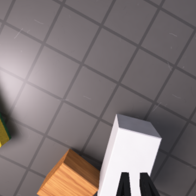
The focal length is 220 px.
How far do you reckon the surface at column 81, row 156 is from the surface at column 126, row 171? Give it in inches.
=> They're about 3.7 in apart.
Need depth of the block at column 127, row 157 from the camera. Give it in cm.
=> Estimated at 25.0 cm.
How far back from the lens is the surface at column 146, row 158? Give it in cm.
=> Roughly 24.9 cm from the viewpoint.
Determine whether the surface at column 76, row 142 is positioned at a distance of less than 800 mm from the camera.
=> yep
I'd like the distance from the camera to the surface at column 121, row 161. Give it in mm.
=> 251 mm, roughly.
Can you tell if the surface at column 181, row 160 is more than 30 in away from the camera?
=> nope
